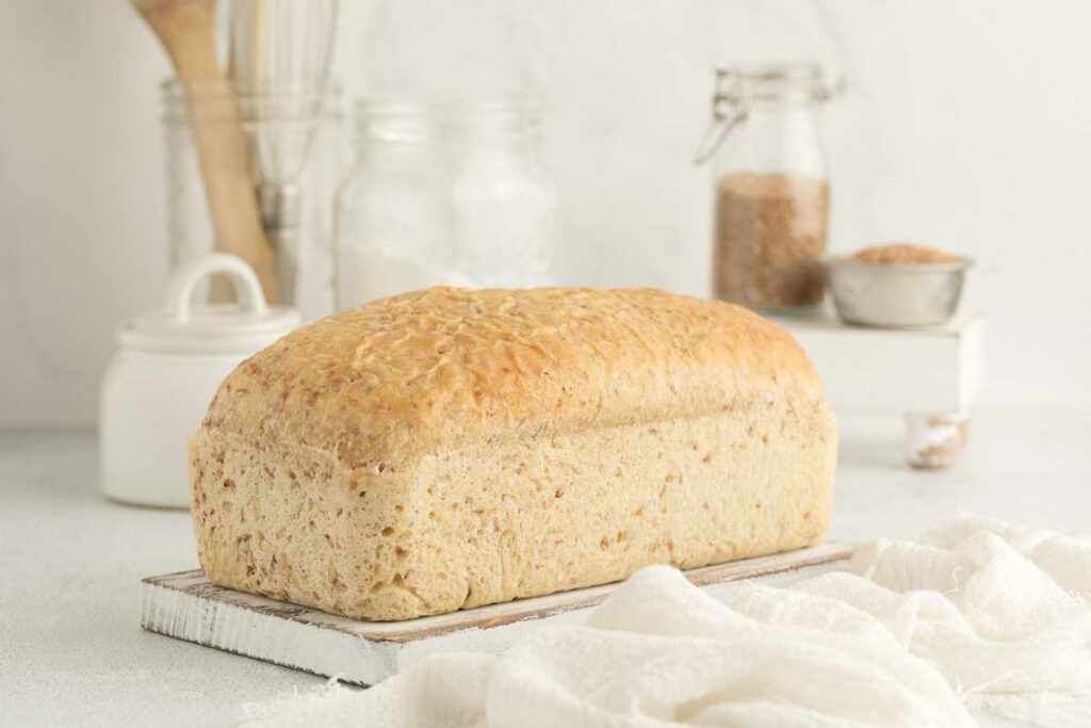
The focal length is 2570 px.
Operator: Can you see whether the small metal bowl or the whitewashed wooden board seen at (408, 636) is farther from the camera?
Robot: the small metal bowl
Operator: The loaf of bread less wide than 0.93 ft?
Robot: yes
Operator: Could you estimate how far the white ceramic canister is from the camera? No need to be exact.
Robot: 4 ft
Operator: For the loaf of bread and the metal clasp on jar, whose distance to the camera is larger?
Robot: the metal clasp on jar
